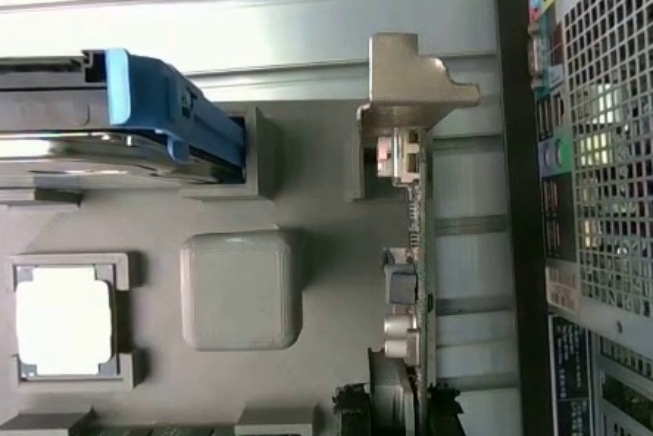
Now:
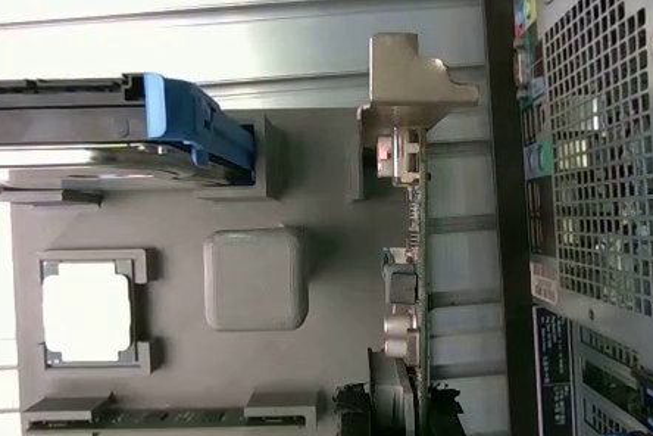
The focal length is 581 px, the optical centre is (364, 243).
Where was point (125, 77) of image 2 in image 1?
[86, 54]
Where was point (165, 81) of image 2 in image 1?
[130, 59]
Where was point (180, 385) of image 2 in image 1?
[165, 400]
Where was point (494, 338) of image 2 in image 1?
[505, 348]
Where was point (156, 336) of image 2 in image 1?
[140, 347]
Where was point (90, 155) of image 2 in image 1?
[48, 146]
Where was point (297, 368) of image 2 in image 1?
[293, 382]
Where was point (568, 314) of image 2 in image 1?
[589, 325]
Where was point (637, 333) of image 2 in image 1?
out of view
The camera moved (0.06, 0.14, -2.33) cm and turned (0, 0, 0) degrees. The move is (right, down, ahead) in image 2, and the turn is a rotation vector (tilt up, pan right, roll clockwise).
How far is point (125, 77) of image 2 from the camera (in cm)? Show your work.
In image 1: (86, 54)
Lens distortion: small
With the camera's turn undone = (86, 54) rotated by (0, 0, 0) degrees = (86, 54)
Disparity in x = 86 − 125 = -39 px
Pixels from centre = 86 − 364 = -278 px
Depth = (focal length × move right − pixels from centre × move ahead) ÷ disparity = (581 × 0.06 − (-278) × (-2.33)) ÷ (-39) = (34.86 − 647.74) ÷ (-39) = -612.88 ÷ (-39) = 15.7 cm
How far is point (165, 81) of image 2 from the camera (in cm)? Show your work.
In image 1: (130, 59)
Lens distortion: small
With the camera's turn undone = (130, 59) rotated by (0, 0, 0) degrees = (130, 59)
Disparity in x = 130 − 165 = -35 px
Pixels from centre = 130 − 364 = -234 px
Depth = (focal length × move right − pixels from centre × move ahead) ÷ disparity = (581 × 0.06 − (-234) × (-2.33)) ÷ (-35) = (34.86 − 545.22) ÷ (-35) = -510.36 ÷ (-35) = 14.6 cm
